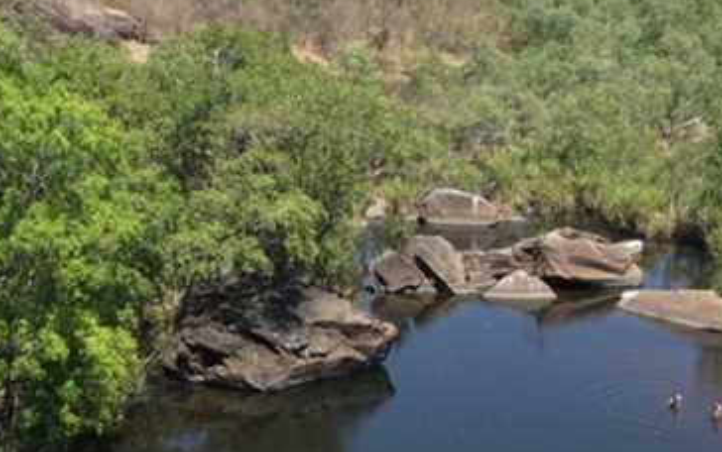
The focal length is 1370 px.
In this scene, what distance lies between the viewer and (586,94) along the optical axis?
75635 millimetres

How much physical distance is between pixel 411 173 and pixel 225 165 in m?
17.0

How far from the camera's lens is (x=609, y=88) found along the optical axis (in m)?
78.2

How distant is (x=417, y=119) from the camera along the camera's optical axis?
71.5m

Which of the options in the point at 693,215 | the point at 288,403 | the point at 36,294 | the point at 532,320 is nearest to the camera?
the point at 36,294

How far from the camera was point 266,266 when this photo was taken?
1784 inches

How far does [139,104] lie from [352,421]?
525 inches

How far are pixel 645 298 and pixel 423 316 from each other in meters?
8.94

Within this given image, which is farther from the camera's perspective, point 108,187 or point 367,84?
point 367,84

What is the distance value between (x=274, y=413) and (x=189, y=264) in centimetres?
575

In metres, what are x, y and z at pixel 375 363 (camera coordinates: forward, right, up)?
(48.41, 0.53, -4.88)

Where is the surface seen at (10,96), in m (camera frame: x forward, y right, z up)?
(32.50, -8.22, 3.04)

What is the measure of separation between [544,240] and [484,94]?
19.3 m

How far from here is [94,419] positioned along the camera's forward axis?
3422 centimetres

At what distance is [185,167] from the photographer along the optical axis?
4971 centimetres

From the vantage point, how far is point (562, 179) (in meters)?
71.1

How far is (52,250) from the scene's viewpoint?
31.0 m

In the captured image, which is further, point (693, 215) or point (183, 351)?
point (693, 215)

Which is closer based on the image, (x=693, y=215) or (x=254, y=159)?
(x=254, y=159)

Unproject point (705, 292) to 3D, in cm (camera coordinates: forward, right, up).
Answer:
(5446, 1363, -264)

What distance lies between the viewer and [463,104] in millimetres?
76948

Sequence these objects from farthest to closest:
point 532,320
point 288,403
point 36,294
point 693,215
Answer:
1. point 693,215
2. point 532,320
3. point 288,403
4. point 36,294

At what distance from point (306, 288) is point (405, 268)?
33.4 feet
